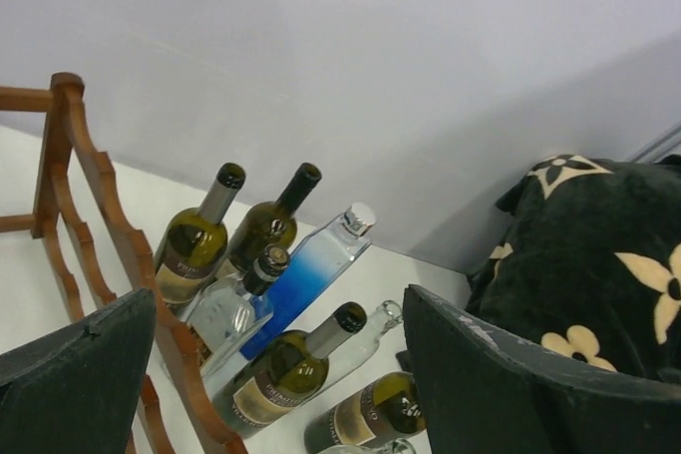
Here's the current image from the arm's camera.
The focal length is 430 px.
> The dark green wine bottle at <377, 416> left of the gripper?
no
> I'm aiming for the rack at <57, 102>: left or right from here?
left
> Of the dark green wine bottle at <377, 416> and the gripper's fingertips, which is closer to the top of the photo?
the gripper's fingertips
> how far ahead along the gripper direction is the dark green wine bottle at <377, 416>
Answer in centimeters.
roughly 7.7 centimeters
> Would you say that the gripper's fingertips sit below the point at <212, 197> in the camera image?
yes
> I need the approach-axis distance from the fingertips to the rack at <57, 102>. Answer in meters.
roughly 0.314 meters
